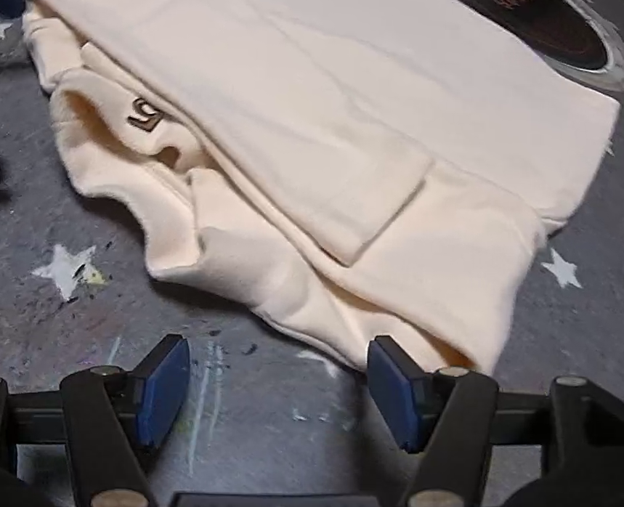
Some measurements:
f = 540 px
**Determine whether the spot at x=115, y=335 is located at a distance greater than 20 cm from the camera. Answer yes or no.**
No

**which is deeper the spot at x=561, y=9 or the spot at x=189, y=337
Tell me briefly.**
Looks like the spot at x=561, y=9.

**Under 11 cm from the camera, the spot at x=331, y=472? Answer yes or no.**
No

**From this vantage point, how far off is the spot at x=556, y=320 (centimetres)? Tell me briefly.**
It's 23.8 cm away.

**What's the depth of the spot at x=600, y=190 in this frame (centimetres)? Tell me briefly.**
Around 31.9 cm.

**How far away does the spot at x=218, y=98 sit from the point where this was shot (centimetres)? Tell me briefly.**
Roughly 22.3 cm from the viewpoint.

